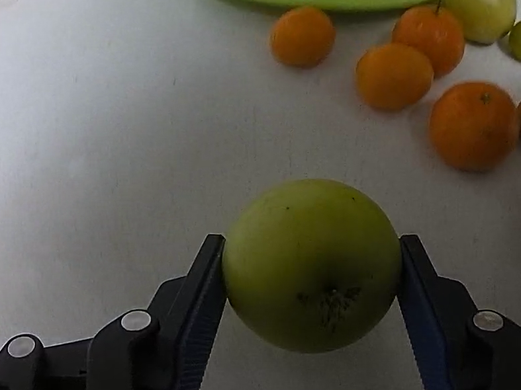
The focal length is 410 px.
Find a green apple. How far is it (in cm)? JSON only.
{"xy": [314, 253], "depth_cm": 9.0}
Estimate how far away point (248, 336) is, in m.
0.133
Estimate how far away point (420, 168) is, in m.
0.182
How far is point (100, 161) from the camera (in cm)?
18.1
